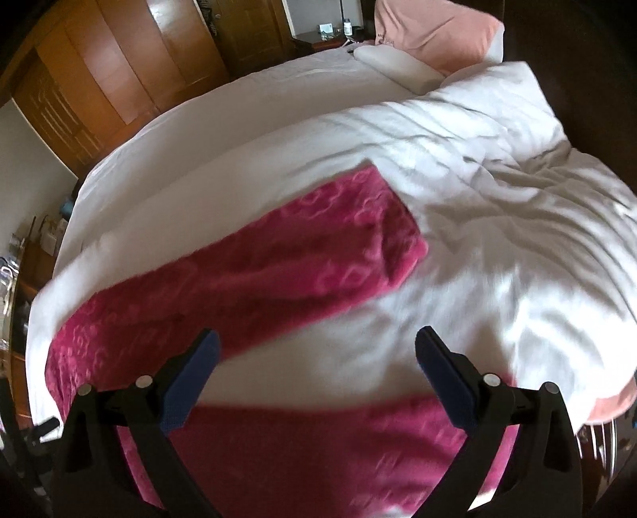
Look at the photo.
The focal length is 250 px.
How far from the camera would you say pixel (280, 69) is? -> It's roughly 38.8 inches from the lens.
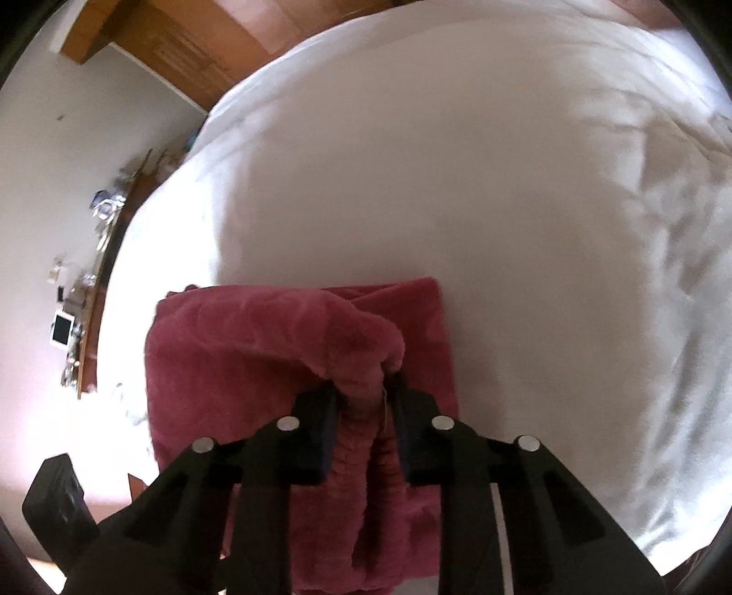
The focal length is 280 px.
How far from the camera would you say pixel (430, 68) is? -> It's roughly 9.9 inches from the lens.
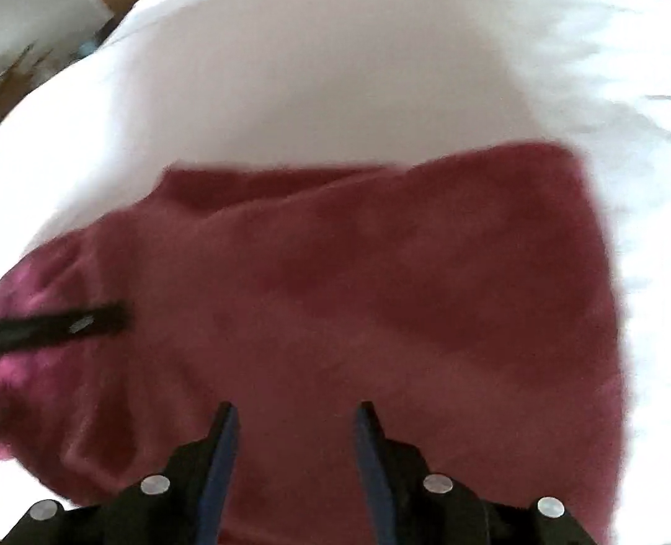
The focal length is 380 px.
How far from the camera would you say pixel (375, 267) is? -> It's roughly 8.6 inches from the lens.
